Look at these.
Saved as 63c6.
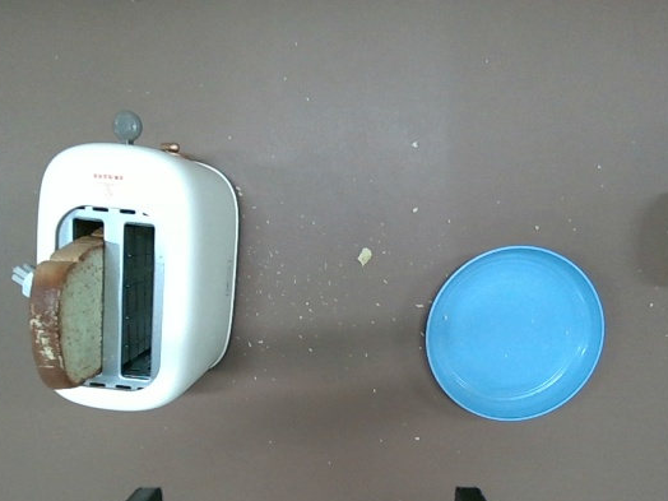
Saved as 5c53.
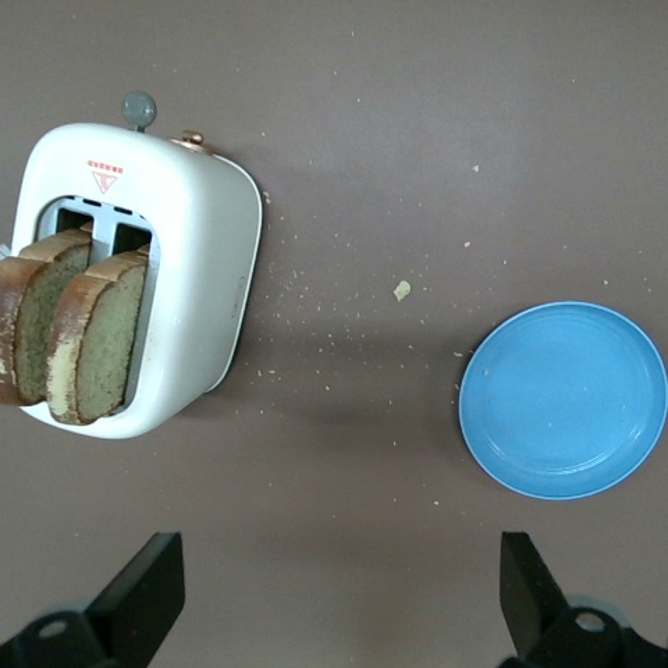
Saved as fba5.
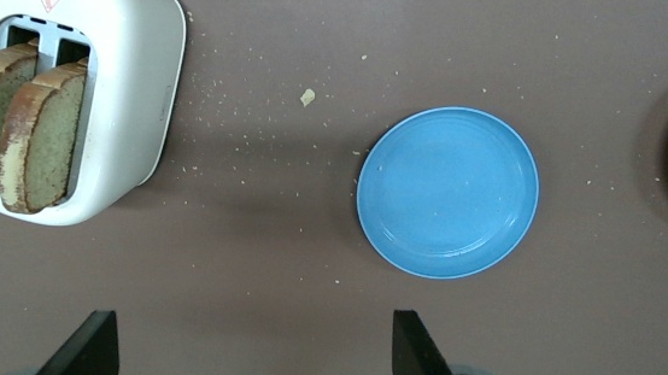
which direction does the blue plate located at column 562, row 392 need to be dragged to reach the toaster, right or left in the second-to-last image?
Left.
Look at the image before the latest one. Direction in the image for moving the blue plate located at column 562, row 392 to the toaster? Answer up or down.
Up.
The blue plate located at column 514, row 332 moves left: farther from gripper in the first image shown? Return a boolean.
False
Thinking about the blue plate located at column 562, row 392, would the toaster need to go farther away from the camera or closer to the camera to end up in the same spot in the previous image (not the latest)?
Farther.
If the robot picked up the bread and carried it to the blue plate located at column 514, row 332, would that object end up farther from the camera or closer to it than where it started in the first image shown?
Farther.
